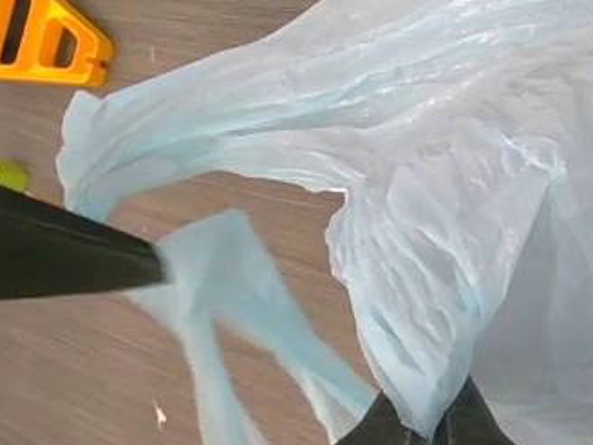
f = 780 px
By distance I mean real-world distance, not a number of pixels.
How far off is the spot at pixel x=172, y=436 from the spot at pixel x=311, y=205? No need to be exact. 19 cm
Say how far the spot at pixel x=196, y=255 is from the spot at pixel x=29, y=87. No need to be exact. 48 cm
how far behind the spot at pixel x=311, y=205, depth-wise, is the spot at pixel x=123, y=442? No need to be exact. 9 cm
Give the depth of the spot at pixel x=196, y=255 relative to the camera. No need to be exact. 24 cm
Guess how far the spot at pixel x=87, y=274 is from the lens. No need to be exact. 22 cm
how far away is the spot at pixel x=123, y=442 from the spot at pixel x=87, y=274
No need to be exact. 38 cm
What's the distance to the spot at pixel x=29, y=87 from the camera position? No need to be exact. 67 cm
